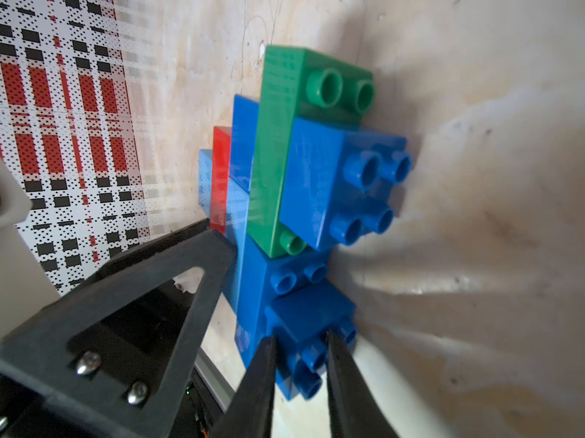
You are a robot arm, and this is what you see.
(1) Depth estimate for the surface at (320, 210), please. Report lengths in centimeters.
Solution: approximately 6.9 centimeters
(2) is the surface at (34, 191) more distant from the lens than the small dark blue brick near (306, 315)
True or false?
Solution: true
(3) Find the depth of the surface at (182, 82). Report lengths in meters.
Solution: approximately 0.236 meters
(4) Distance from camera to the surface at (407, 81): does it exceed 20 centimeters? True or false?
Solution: false
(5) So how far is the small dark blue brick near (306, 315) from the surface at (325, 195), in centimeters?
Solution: approximately 4.8 centimeters
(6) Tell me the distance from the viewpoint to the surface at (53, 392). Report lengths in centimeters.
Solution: approximately 8.9 centimeters
